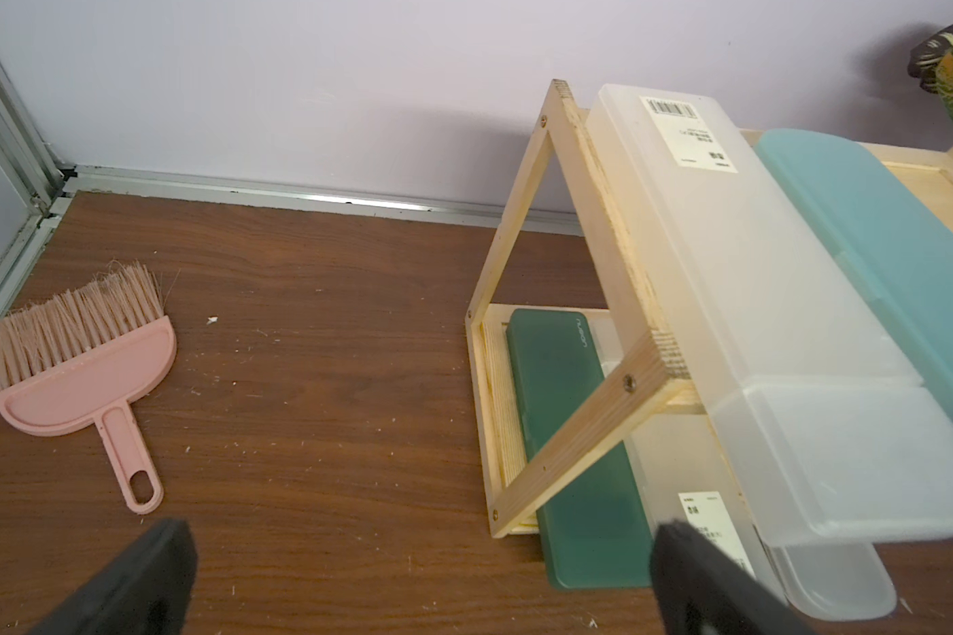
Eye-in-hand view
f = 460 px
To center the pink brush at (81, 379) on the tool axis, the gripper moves 25.8cm left and 14.2cm down.
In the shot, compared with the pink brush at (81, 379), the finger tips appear lower.
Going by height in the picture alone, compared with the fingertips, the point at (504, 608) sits lower.
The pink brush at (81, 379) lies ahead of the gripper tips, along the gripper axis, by 20.9cm.
